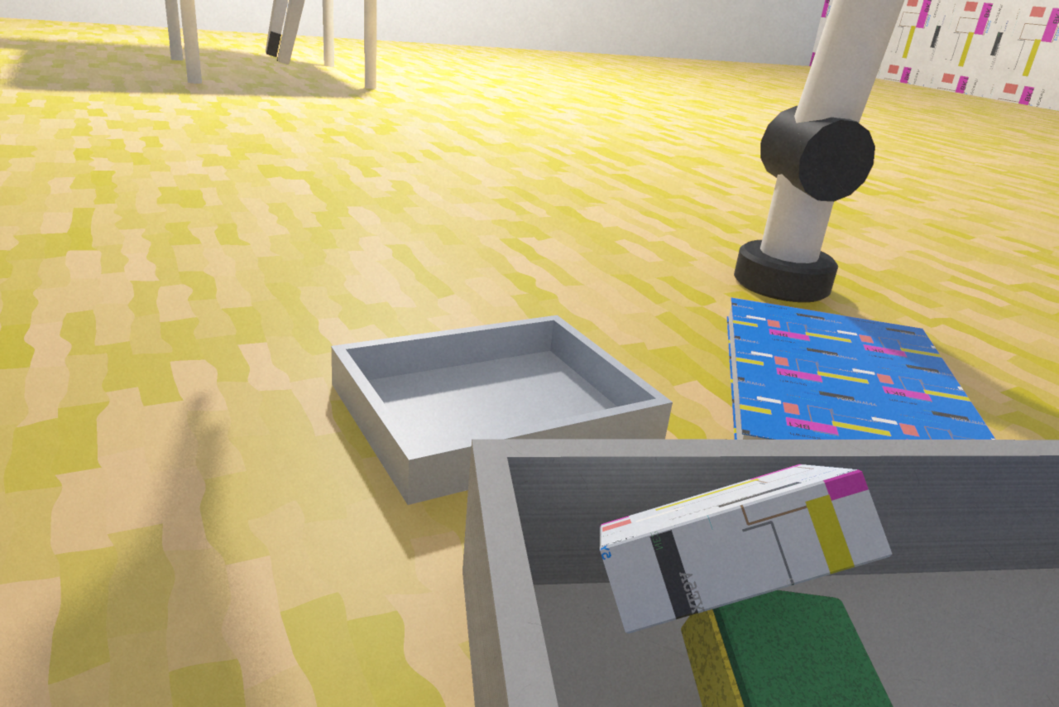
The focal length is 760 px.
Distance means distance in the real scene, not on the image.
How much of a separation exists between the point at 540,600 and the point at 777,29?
4.07 m

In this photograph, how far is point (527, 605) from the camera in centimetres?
24.6

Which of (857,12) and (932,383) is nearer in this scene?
(932,383)

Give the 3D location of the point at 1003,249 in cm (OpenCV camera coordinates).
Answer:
(62.3, -13.7, 99.9)

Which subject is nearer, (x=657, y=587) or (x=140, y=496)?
(x=657, y=587)

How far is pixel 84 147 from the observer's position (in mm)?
1024

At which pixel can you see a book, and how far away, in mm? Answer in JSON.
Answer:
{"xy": [840, 379], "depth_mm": 550}

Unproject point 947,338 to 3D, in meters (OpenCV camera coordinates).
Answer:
(0.384, -0.014, 0.696)

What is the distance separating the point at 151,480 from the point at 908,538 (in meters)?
0.39

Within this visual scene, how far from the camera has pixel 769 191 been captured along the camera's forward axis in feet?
3.87

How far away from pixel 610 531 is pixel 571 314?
1.303 feet

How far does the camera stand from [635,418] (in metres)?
0.47

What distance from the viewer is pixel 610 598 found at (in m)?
0.35

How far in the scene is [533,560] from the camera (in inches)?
13.75

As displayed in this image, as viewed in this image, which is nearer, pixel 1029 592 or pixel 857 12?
pixel 1029 592

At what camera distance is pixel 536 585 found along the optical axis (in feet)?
1.17

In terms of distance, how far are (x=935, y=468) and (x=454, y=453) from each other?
0.777ft

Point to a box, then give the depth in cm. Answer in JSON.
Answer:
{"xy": [740, 543], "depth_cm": 23.8}

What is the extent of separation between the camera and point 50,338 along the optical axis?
534 millimetres
